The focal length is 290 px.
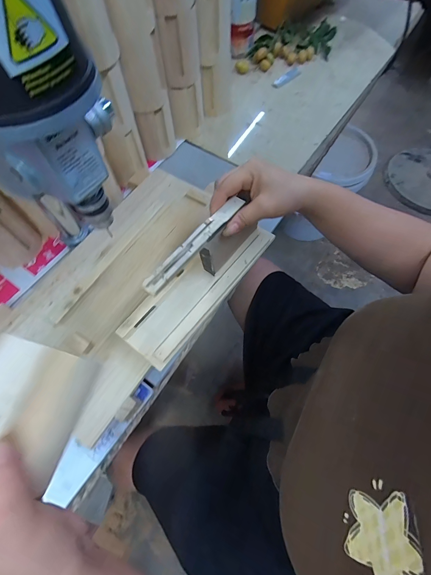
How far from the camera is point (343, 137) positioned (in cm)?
96.2

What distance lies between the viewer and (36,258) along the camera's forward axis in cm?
47.4

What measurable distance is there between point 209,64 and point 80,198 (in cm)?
43.2

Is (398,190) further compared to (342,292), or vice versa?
(398,190)

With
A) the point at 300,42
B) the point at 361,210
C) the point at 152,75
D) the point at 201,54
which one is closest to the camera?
the point at 361,210

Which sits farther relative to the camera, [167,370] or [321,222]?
[167,370]

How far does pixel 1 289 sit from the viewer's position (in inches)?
17.60

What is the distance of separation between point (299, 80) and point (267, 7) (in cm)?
33.5

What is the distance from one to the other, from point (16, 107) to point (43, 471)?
231 millimetres

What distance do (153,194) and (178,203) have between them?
0.173 feet

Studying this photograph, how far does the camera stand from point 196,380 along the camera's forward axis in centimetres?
102.9

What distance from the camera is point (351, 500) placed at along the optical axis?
17.2 cm

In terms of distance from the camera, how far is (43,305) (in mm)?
399

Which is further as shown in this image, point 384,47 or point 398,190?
point 398,190

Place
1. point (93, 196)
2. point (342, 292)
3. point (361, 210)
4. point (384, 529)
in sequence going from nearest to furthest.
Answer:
point (384, 529) → point (93, 196) → point (361, 210) → point (342, 292)

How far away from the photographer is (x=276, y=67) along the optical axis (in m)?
0.644

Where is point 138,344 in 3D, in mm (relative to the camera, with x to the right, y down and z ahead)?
(-92, 68, 340)

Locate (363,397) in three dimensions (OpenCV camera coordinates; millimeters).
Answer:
(101, 75, 196)

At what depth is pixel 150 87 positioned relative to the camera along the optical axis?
43.7 centimetres

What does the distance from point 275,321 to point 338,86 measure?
532 millimetres

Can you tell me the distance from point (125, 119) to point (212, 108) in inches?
8.79

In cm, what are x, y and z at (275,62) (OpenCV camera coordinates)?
(13.6, -50.8, 64.4)

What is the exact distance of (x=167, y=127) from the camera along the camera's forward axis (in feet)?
1.682
